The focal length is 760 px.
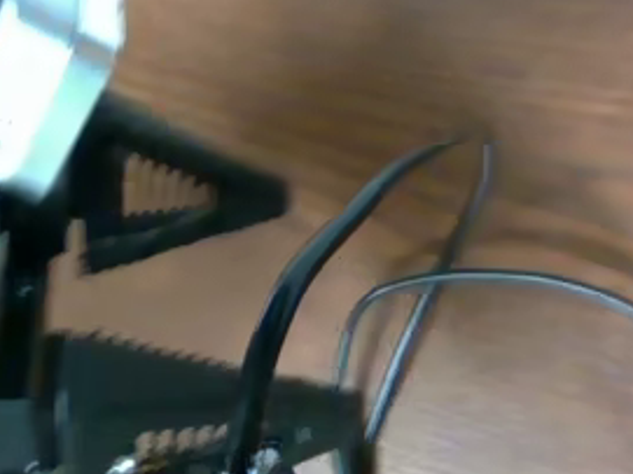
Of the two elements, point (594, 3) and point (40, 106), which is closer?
point (40, 106)

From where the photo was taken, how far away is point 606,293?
31.3 cm

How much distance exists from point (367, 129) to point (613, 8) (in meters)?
0.12

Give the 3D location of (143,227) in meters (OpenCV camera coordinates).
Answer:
(-0.063, -0.003, 0.270)

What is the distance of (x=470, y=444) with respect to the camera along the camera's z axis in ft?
1.04

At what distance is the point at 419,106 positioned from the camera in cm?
36.6

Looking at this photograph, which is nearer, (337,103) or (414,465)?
(414,465)

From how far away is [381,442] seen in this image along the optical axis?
1.086 ft

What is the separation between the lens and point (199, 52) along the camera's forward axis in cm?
42.6

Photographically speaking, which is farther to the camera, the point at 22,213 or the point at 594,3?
the point at 594,3

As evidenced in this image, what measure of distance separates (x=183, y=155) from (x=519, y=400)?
169 mm

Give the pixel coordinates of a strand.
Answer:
(283, 314)

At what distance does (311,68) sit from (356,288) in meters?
0.12

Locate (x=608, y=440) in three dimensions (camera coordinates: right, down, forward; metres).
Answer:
(0.109, 0.077, 0.300)

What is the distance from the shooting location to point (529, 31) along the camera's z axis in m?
0.36

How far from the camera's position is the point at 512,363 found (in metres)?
0.32

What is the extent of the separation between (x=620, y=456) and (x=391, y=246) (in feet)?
0.41

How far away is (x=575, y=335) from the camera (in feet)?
1.03
